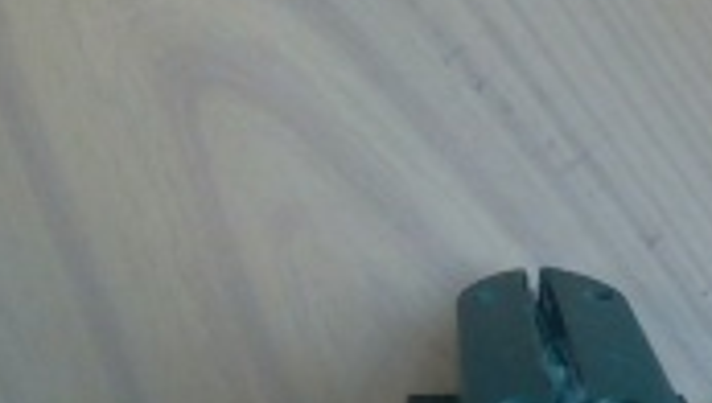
How far away does the surface at (109, 331) sit from the point where this was shot, in cm? 11.1
Quick one: depth of the surface at (677, 252), in cm? 11.2
More than 25 cm between the camera and the surface at (158, 182)? Write 1 for yes and 0 for no. 0
How far away from the viewer does the surface at (166, 71) sit, in cm? 11.8
Need depth of the surface at (150, 343) from the camera. (in cm) 11.1
Can you tell how far the surface at (421, 273) is from the camera, in cm? 11.2
